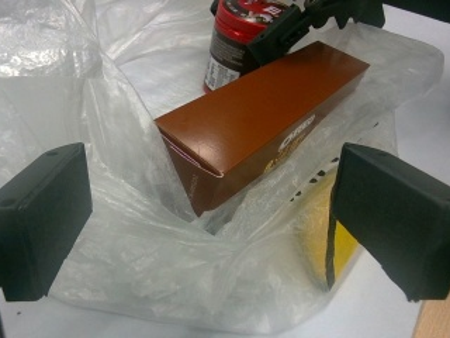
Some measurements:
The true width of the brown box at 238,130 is 5.8 centimeters.
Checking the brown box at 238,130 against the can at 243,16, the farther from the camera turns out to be the can.
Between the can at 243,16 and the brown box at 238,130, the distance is 10.8 centimeters.
